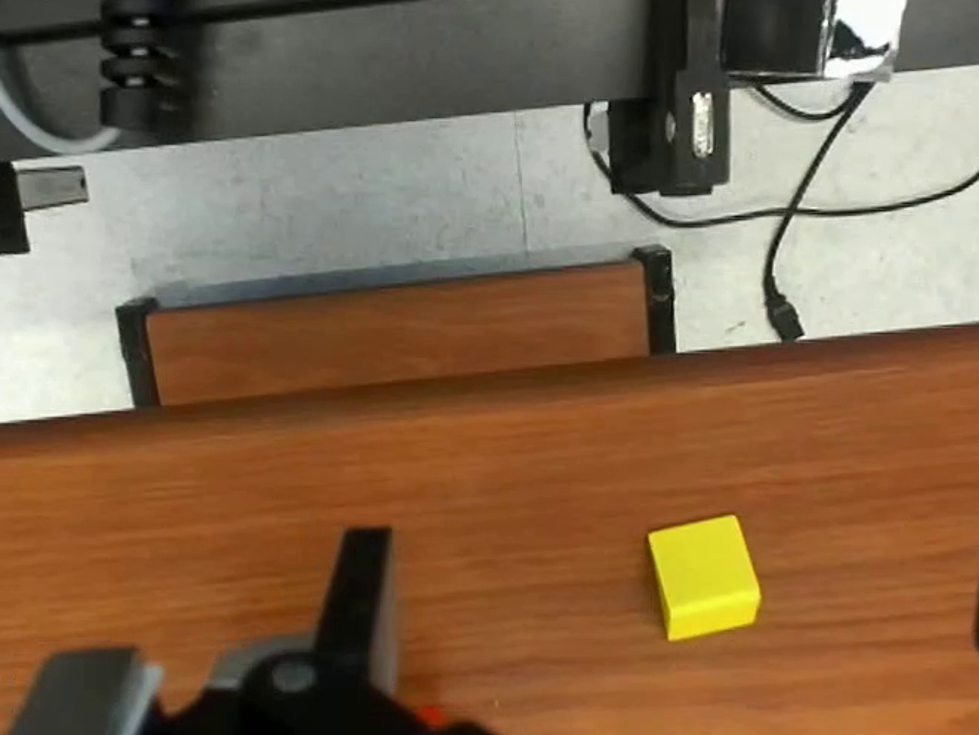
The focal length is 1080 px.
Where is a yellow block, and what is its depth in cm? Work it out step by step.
Position in the image: (704, 564)
Edges: (694, 524), (717, 631)
Span in the image = sqrt((717 - 694)**2 + (631 - 524)**2) = 109 px
Real span ~ 3.5 cm
Distance = focal length * real span / span in the image = 1080 * 3.5 / 109 = 34.7 cm
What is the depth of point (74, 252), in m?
1.089
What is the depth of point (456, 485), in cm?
34.4
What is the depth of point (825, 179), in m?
1.139
